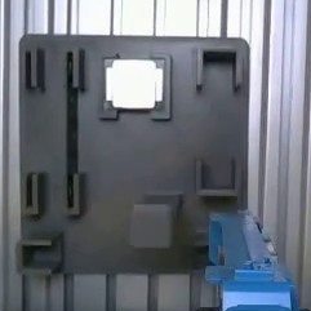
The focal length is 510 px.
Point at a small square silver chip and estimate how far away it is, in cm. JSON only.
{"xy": [133, 85], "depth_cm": 44.2}
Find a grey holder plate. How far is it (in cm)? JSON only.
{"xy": [133, 228], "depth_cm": 32.8}
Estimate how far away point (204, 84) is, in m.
0.46
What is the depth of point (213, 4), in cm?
46.3
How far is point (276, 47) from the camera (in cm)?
46.6
